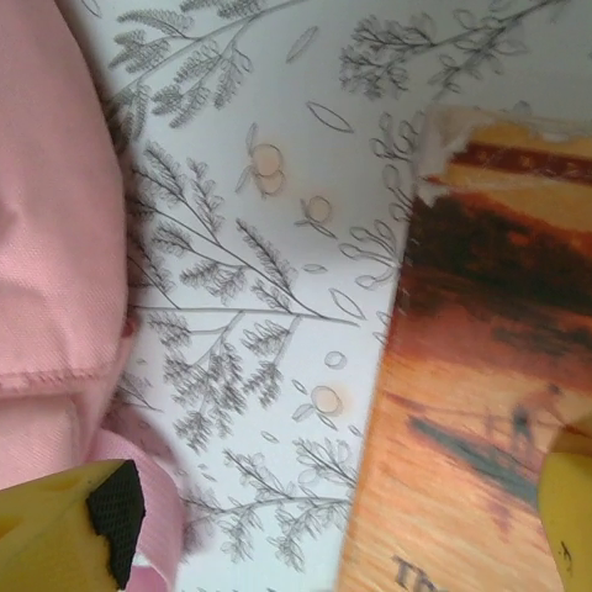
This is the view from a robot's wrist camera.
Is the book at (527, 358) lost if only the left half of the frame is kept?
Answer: yes
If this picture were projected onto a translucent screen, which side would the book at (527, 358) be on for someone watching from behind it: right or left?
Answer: left
